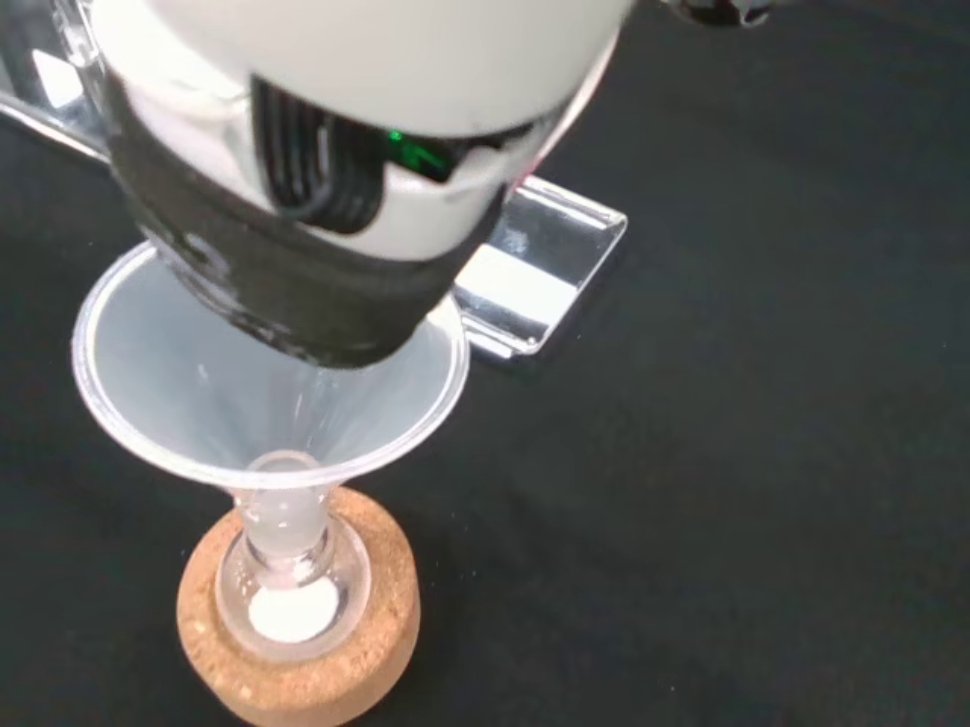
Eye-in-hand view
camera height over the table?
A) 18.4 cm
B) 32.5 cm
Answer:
B)
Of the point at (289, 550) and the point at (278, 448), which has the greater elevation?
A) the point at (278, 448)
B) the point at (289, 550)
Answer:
A)
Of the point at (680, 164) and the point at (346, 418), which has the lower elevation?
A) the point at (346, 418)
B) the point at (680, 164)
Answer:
B)
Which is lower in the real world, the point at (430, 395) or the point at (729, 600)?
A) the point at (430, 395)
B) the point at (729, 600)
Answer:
B)
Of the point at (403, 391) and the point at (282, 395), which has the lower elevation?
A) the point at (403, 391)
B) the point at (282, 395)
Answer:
B)
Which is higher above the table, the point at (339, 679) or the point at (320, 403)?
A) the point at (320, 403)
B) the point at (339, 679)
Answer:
A)
